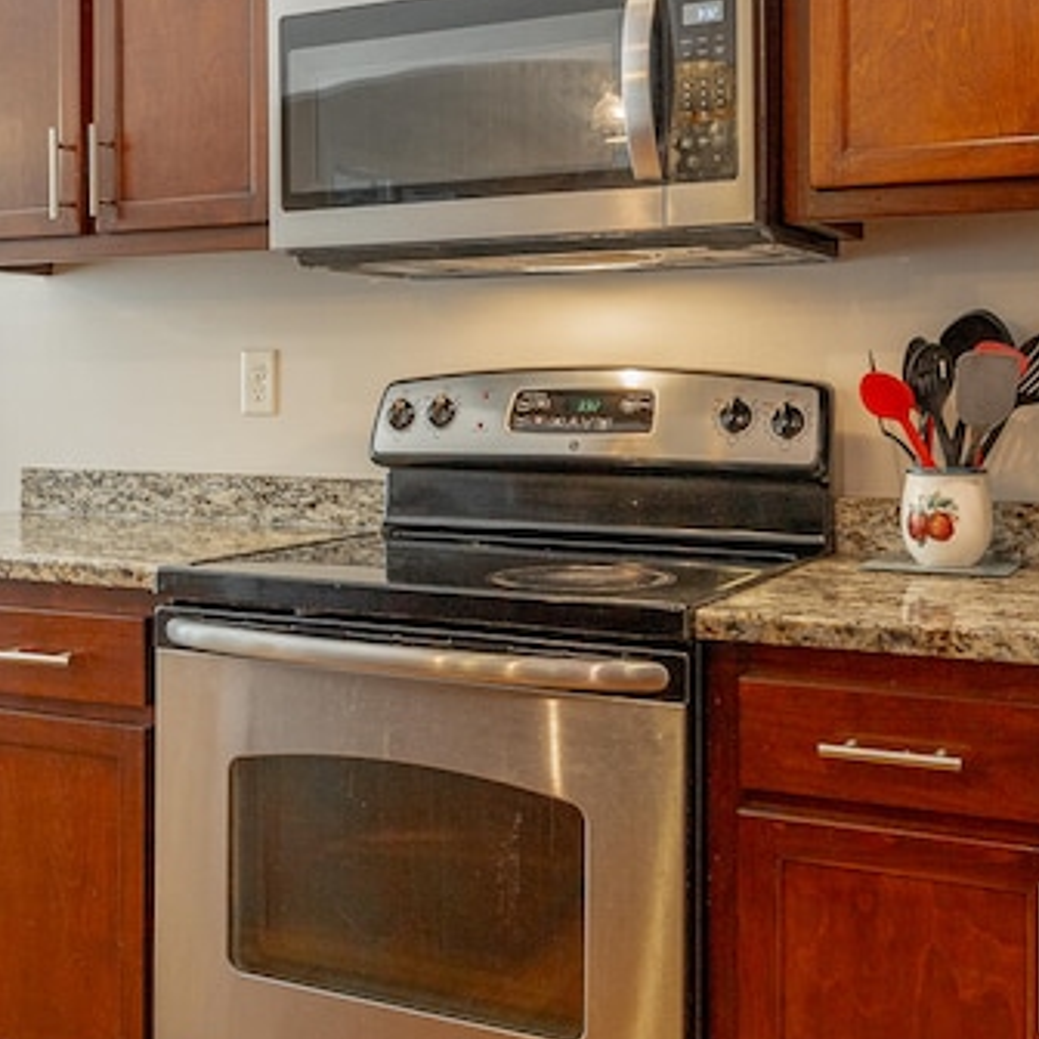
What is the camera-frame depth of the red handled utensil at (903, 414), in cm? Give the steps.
Opposite edges: (863, 374), (939, 464)
True size parallel to the image plane ≈ 16.1 cm
Size in the image = √((939 − 863)² + (464 − 374)²) = 118 px
Focal length ≈ 1570 px
Depth = focal length × true size / size in the image = 1570 × 16.1 / 118 = 214.2 cm
